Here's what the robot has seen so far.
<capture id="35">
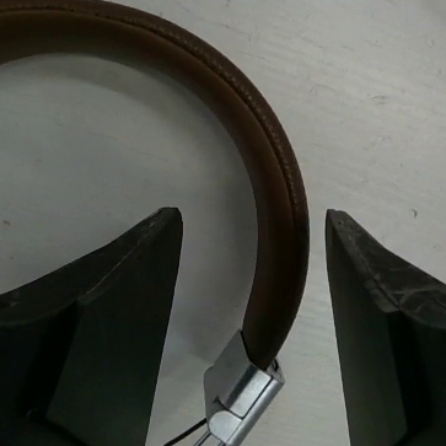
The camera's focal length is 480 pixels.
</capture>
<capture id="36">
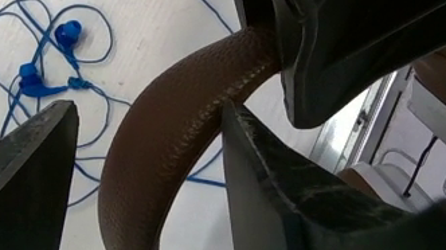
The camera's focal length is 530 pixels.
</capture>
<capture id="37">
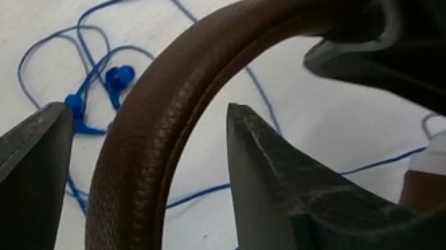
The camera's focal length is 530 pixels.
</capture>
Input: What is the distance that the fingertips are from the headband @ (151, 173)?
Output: From the fingertips, the distance to the headband @ (151, 173) comes to 40 millimeters.
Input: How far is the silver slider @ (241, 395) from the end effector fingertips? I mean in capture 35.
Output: From the fingertips, the distance to the silver slider @ (241, 395) comes to 55 millimeters.
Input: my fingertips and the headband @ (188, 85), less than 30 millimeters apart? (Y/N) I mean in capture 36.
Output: Y.
